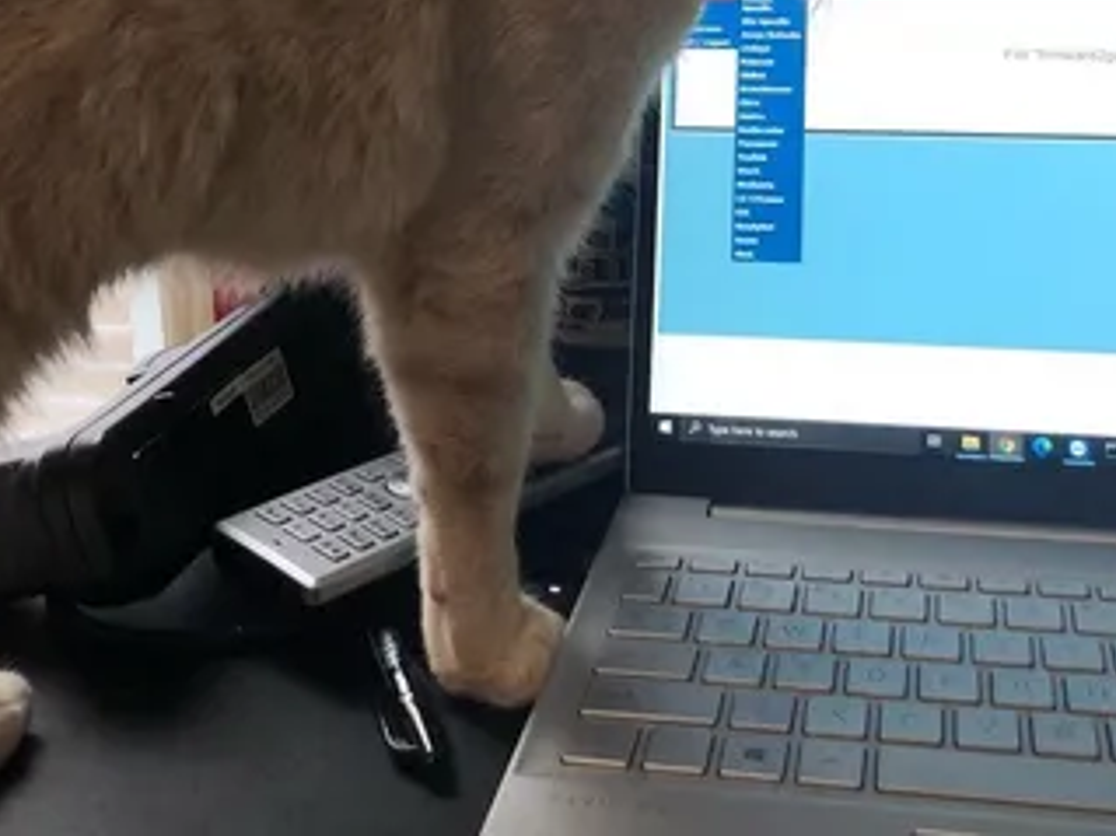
The keyboard key located at (652, 701) lies at roughly 24.6 inches from the camera.
The range from the camera to the point at (634, 624) is 25.8 inches.
From the viewpoint of this photo, the point at (337, 201) is 25.9 inches away.
distance from the point at (634, 624) to the keyboard key located at (652, 701) is roughly 1.3 inches
Seen from the camera, the point at (757, 365) lies at a depth of 28.0 inches.
The distance from the camera to the point at (844, 592) is 26.3 inches.
